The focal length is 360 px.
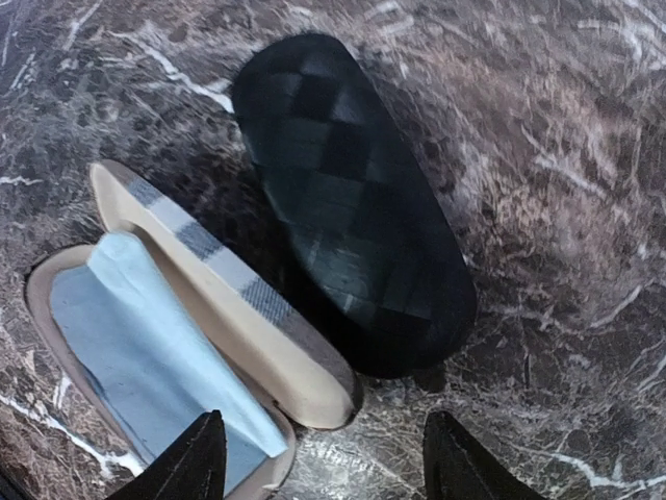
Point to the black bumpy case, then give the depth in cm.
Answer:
(354, 208), 12.6 cm

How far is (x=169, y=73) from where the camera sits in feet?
0.615

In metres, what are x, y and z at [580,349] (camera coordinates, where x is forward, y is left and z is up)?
(0.144, -0.131, -0.050)

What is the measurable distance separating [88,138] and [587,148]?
0.988 ft

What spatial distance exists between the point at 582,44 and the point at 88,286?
0.324 m

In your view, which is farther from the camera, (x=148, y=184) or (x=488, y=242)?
(x=488, y=242)

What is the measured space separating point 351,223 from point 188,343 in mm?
90

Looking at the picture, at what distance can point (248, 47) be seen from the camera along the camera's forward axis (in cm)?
18.2

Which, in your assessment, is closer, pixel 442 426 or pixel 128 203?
pixel 442 426

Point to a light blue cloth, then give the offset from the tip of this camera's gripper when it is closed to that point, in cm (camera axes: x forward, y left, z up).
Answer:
(146, 354), offset (5.9, 8.5, 0.2)

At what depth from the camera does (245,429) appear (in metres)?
0.140

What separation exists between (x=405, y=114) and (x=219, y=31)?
127 mm

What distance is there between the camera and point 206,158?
0.178 metres

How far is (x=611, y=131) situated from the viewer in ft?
0.499

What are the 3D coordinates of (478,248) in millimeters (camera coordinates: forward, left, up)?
(156, -73, 1)

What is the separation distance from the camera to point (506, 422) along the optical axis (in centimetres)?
14.6

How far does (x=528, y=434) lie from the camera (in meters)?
0.143

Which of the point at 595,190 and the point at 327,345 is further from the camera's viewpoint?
the point at 595,190

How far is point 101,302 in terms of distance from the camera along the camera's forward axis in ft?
0.517
